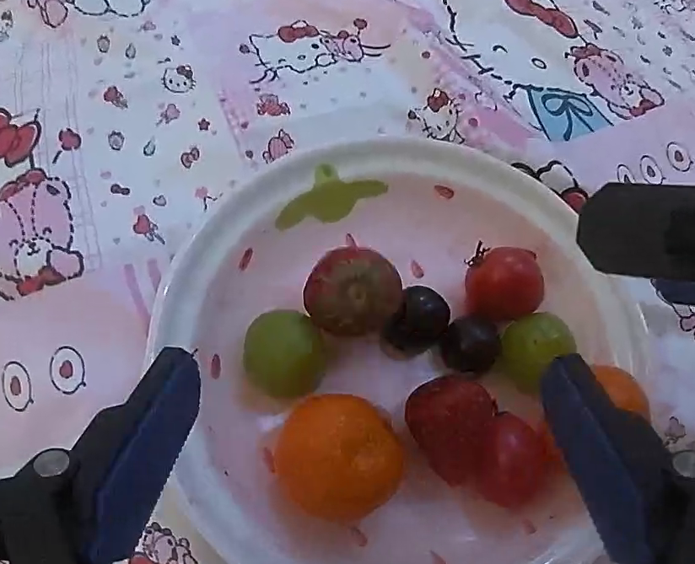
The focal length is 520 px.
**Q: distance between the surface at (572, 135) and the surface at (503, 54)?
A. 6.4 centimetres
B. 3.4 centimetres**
A

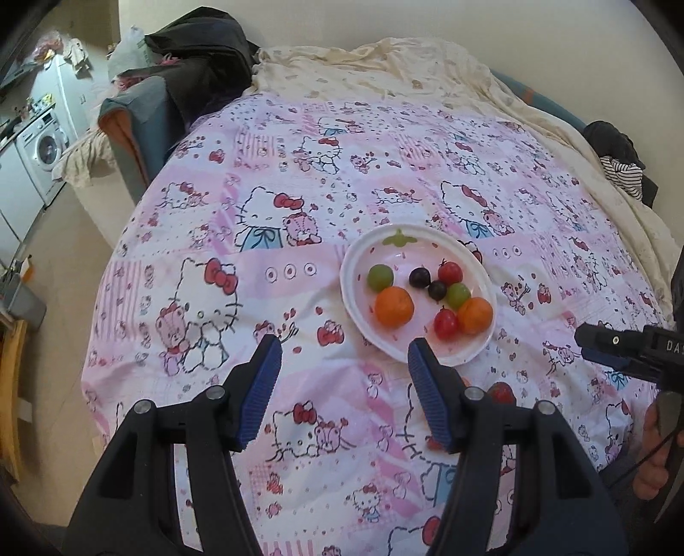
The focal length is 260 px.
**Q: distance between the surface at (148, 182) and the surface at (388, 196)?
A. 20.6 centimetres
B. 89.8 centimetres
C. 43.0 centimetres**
C

